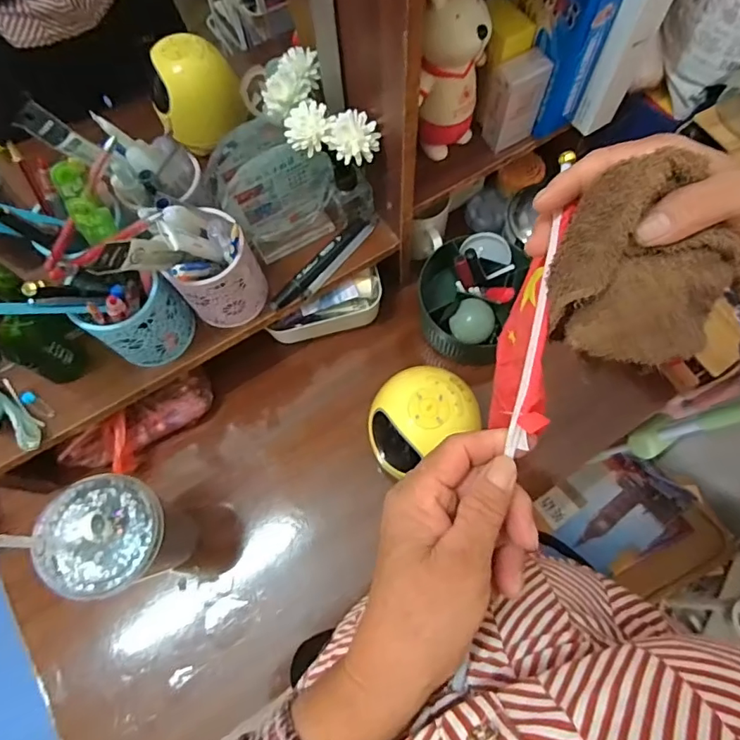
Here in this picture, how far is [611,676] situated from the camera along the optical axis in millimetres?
207

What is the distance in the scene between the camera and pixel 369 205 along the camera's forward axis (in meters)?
0.595

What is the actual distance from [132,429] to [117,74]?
676 mm

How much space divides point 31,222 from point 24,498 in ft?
1.245

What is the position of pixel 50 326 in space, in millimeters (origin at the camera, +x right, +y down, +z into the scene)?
(-325, -47, 545)

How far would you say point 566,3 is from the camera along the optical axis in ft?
1.401

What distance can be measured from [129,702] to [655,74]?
0.890 metres

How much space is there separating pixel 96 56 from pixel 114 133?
1.817ft

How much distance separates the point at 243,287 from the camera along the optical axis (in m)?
0.519

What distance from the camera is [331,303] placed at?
61.0 cm

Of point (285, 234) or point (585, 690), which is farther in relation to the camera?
point (285, 234)

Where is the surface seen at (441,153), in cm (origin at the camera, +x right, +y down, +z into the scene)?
(8.2, -24.7, 55.8)

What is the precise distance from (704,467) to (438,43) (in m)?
0.955

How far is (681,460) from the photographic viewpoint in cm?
102.6

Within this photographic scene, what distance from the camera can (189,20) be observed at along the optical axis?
4.615 ft

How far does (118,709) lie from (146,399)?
0.316 meters

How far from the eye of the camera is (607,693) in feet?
0.651

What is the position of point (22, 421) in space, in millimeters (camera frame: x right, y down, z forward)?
(-338, 48, 529)

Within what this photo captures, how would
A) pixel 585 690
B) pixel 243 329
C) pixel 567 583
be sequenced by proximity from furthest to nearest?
pixel 243 329
pixel 567 583
pixel 585 690

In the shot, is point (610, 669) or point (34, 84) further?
point (34, 84)

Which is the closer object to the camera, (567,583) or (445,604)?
(445,604)

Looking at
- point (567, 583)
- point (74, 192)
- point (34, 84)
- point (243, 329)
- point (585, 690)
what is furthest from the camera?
point (34, 84)

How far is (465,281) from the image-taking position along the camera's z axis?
0.566 meters
